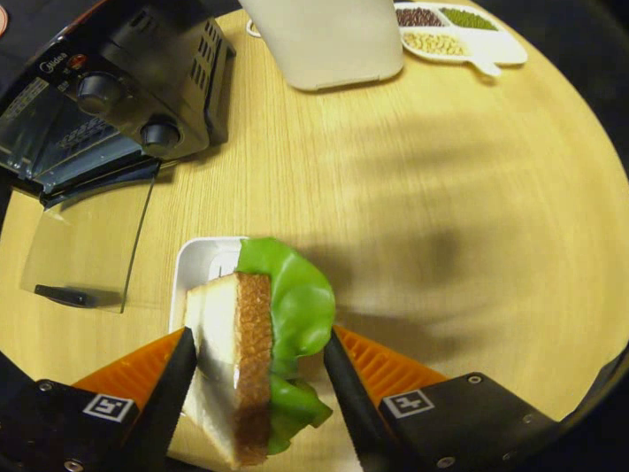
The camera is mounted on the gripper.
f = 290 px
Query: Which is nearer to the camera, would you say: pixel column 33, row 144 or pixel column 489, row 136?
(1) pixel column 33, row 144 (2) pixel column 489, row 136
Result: (2)
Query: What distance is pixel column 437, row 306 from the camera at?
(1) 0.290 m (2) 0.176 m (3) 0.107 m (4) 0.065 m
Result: (2)
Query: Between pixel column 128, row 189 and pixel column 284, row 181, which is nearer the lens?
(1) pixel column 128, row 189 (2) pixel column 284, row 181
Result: (2)
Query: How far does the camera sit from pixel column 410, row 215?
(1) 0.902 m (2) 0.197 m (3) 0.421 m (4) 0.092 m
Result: (2)
